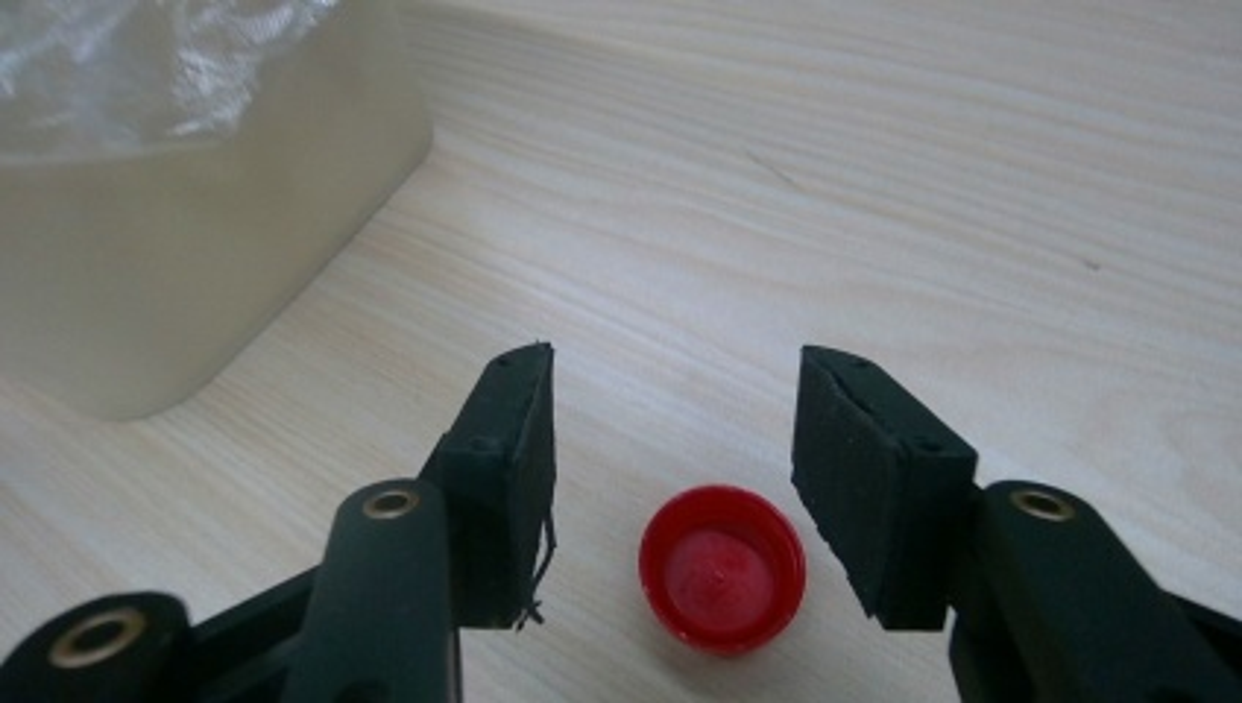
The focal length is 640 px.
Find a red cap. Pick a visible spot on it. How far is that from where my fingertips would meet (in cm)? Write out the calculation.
Where the fingertips would meet: at (670, 388), depth: about 11.2 cm
Red cap: at (722, 563), depth: about 13.6 cm
Ahead = object depth - fingertip depth = 13.6 - 11.2 = 2.4 cm
Right of the fingertips: about 1.3 cm
Down from the fingertips: about 3.9 cm
Total distance = sqrt(ahead^2 + right^2 + down^2) = sqrt(2.4^2 + 1.3^2 + 3.9^2) = 4.8 cm
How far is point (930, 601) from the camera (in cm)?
7.5
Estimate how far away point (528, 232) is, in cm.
19.3
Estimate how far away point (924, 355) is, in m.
0.161
